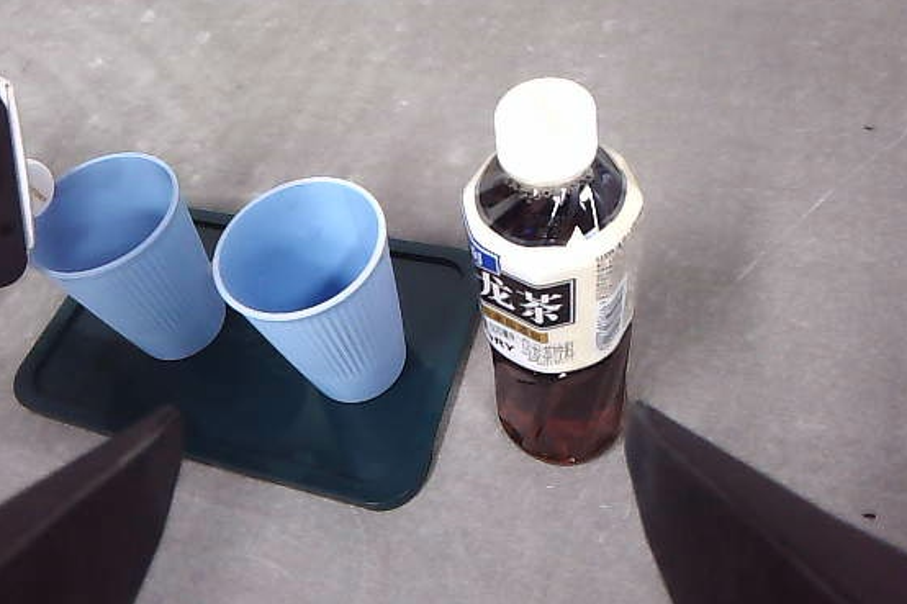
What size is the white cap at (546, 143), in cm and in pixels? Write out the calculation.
Physical span: about 3.5 cm
Edges: (546, 77), (546, 187)
Span in the image = 187 - 77 = 110 px
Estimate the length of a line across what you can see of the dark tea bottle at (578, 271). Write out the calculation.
Physical span: about 5.4 cm
Edges: (477, 271), (634, 271)
Span in the image = 634 - 477 = 157 px
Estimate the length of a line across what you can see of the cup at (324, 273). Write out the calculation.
Physical span: about 11.3 cm
Edges: (251, 203), (405, 350)
Span in the image = sqrt((405 - 251)^2 + (350 - 203)^2) = 213 px
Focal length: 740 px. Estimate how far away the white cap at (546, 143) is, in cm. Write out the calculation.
Depth = focal length * physical span / span in the image = 740 * 3.5 / 110 = 23.5 cm
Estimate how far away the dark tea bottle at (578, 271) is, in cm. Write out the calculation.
Depth = focal length * physical span / span in the image = 740 * 5.4 / 157 = 25.5 cm
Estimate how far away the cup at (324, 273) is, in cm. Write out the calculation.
Depth = focal length * physical span / span in the image = 740 * 11.3 / 213 = 39.3 cm
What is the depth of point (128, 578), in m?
0.104
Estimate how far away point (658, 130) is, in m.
0.484
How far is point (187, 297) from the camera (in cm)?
40.9
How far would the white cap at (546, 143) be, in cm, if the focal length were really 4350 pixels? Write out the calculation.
Depth = focal length * physical span / span in the image = 4350 * 3.5 / 110 = 138.4 cm
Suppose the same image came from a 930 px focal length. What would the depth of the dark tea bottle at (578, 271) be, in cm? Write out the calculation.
Depth = focal length * physical span / span in the image = 930 * 5.4 / 157 = 32.0 cm
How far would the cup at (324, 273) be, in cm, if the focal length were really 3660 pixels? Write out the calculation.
Depth = focal length * physical span / span in the image = 3660 * 11.3 / 213 = 194.2 cm
